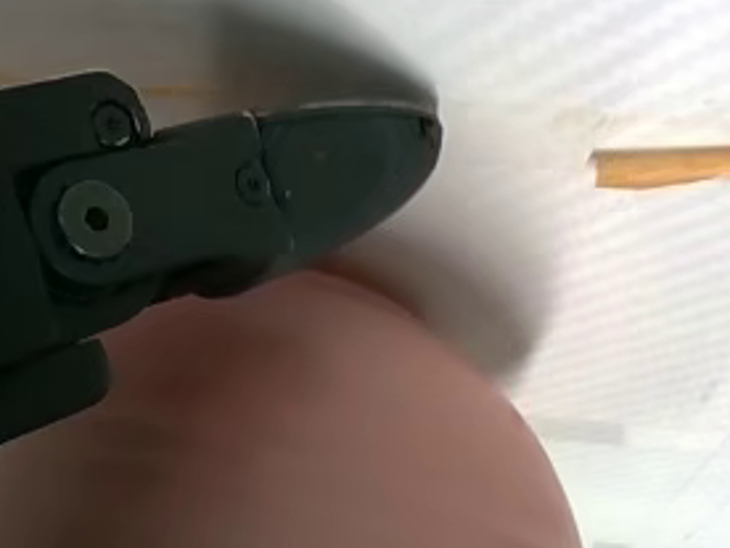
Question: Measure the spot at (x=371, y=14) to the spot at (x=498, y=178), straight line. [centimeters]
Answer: 3.5 centimeters.

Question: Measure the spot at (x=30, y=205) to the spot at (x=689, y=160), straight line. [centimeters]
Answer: 8.9 centimeters.

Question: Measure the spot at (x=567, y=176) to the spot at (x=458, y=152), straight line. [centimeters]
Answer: 1.5 centimeters.

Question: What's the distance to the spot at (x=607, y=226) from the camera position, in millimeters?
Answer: 155 millimeters.

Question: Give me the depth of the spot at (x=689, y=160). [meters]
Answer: 0.140 meters.

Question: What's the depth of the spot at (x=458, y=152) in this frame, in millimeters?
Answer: 143 millimeters.

